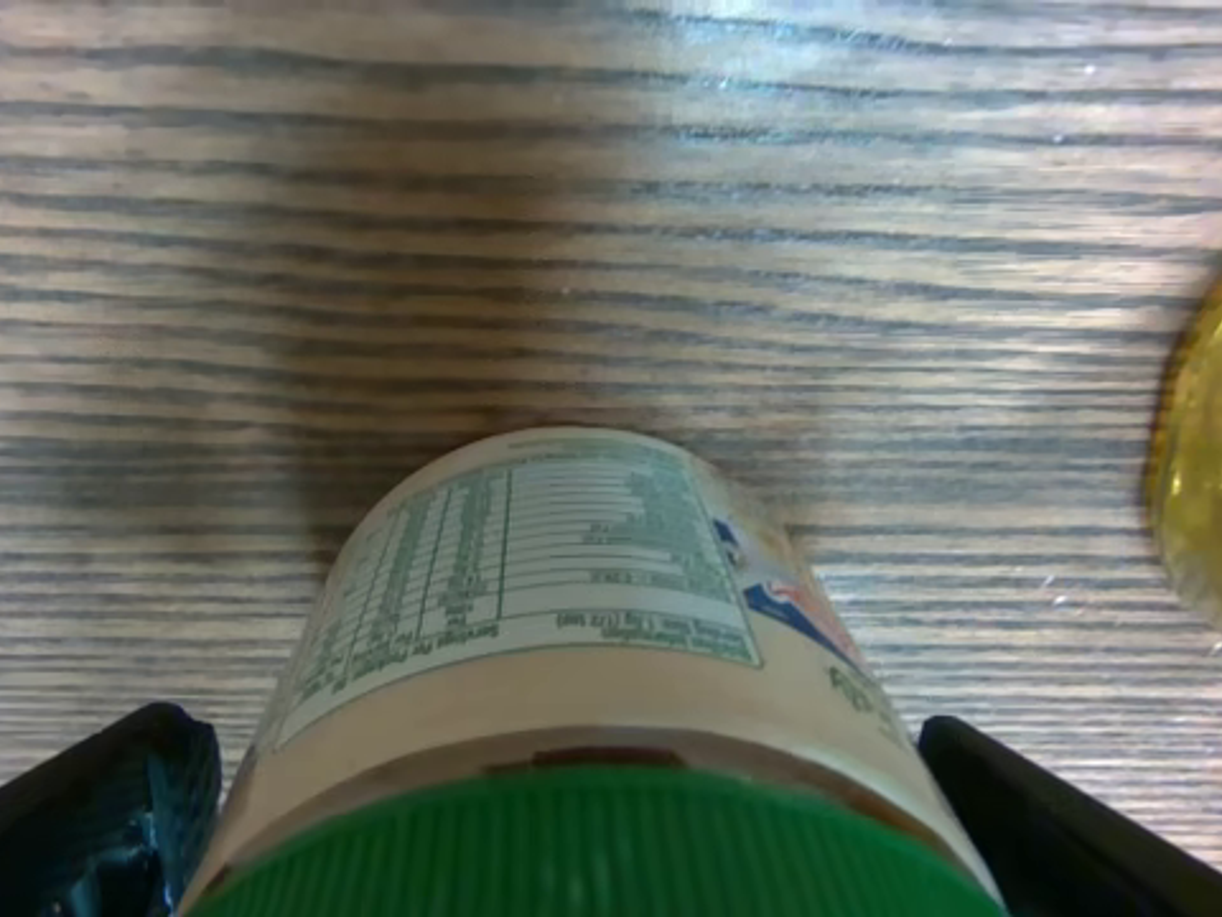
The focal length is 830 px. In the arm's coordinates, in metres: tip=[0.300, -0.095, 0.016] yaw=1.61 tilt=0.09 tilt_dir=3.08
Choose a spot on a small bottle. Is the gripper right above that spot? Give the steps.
Small bottle: pixel (551, 612)
Where the gripper would land: (544, 631)
Gap right in the picture ≈ 0.001 m
Gap up in the picture ≈ 0.029 m
Picture right, in the arm's axes = (cos(yaw), sin(yaw)) = (cos(1.61), sin(1.61)) = (-0.039, 0.999)
Picture up, in the arm's axes = (-sin(yaw), cos(yaw)) = (-0.999, -0.039)
Move = gap right × picture right + gap up × picture up = 0.001 × (-0.039, 0.999) + 0.029 × (-0.999, -0.039) = (-0.029, 0.000) m
Goal = tip + move = (0.300, -0.095) + (-0.029, 0.000) = (0.271, -0.095) m
Distance to move = √((-0.029)² + 0.000²) = 0.029 m
Lined up (within 0.02 m)? 0.029 ≥ 0.02, so no
